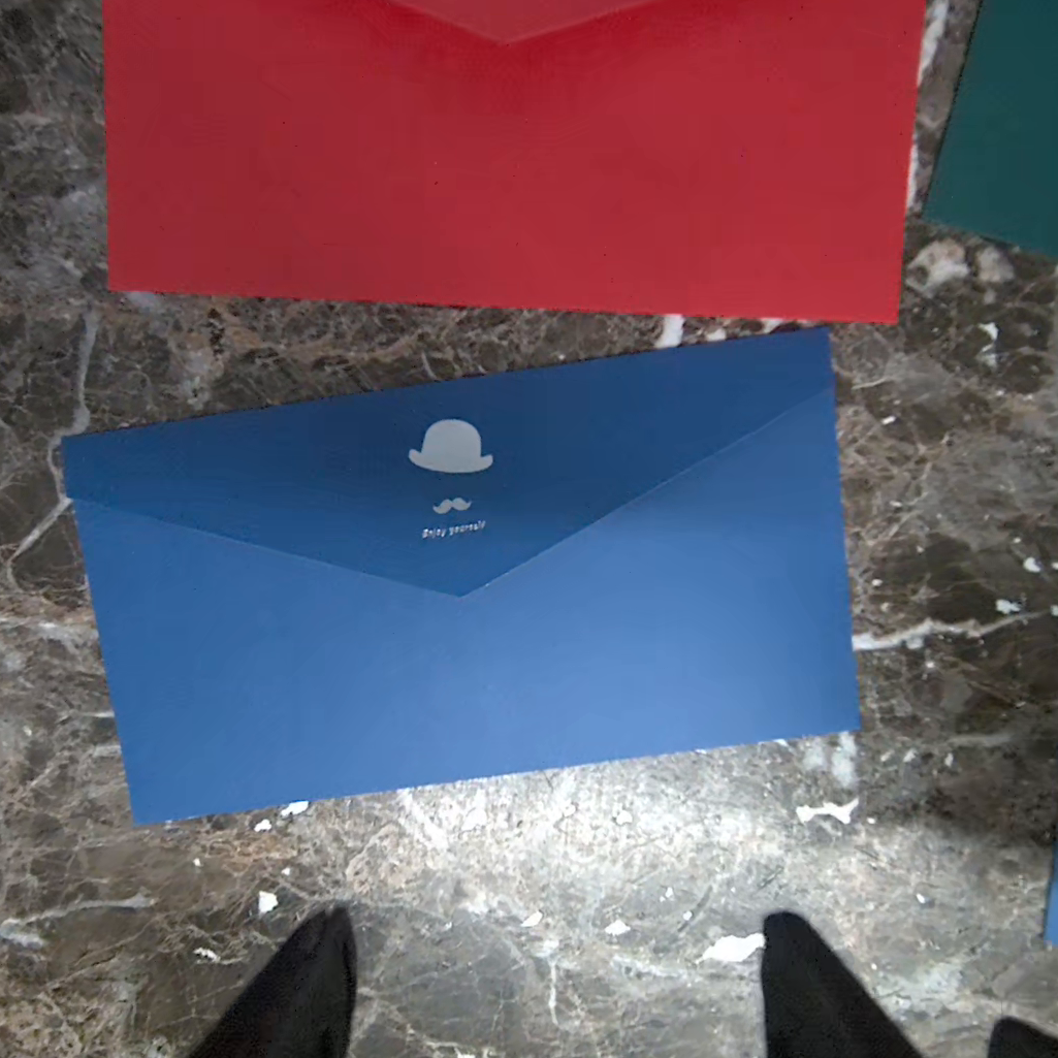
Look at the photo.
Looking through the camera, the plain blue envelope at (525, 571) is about 20.3 centimetres away.
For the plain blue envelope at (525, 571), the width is 10.9 centimetres.
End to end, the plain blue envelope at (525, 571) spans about 21.9 centimetres.
